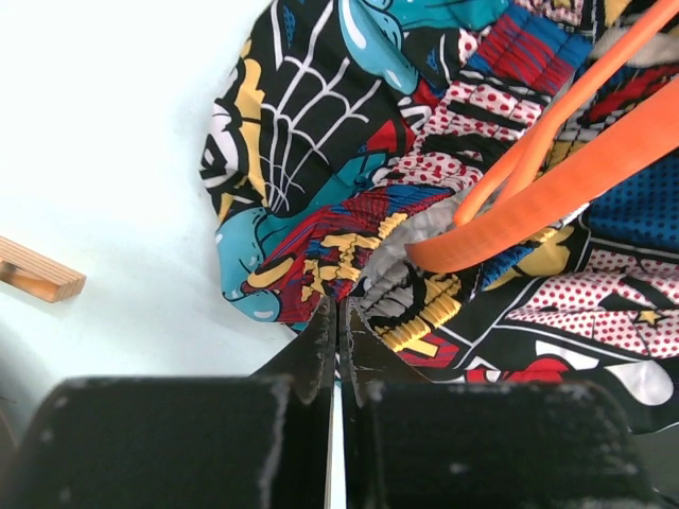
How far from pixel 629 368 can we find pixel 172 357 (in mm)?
253

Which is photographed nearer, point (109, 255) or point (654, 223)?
point (654, 223)

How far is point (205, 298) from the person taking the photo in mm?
241

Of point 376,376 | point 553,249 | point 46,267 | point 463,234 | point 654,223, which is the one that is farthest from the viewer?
point 46,267

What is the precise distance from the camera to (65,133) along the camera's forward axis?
0.754ft

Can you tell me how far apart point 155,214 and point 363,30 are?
5.84 inches

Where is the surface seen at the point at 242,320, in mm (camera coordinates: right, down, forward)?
(-57, 39, 242)

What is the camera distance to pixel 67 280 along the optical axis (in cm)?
22.8

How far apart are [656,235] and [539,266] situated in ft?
0.164

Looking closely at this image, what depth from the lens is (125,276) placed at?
0.241 m

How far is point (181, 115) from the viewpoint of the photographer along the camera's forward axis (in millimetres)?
225

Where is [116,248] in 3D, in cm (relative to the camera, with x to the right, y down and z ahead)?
(-13.0, -0.3, 23.9)

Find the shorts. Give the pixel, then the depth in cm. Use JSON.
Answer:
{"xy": [318, 159], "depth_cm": 20.8}

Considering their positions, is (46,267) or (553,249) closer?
(553,249)

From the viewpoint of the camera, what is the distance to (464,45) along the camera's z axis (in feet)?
0.609

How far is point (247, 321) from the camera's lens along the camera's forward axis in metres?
0.242

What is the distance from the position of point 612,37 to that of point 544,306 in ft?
0.414

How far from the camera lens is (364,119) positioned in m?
0.198
